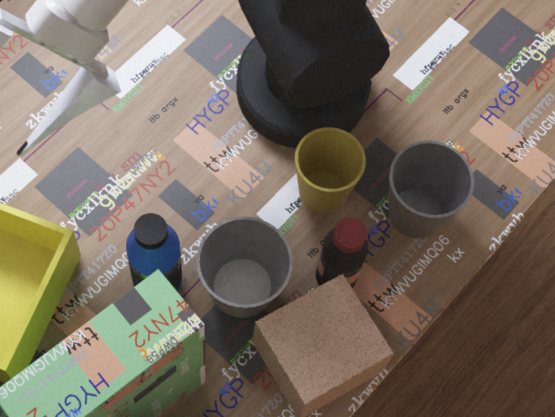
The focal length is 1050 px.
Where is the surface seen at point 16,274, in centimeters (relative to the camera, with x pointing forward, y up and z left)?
(104.8, -6.6, 26.1)

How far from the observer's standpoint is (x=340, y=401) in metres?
1.022

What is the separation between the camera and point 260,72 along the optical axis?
1.117 metres

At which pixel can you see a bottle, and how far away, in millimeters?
(154,251), 941 millimeters

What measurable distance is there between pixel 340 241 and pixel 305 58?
0.171 m

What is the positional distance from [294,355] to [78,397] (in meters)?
0.228

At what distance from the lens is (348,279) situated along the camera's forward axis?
102.1 centimetres

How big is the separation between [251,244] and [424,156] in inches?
7.65

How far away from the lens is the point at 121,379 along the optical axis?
819 millimetres

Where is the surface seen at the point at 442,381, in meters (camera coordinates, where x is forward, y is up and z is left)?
(1.821, -0.296, -0.282)

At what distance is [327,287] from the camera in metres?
0.991

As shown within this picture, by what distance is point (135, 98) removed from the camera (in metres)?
1.136

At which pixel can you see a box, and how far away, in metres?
(320, 346), 0.969 metres

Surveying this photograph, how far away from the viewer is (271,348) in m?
0.966

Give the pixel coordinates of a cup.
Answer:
(328,167)

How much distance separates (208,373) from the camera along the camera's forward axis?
1.024 m
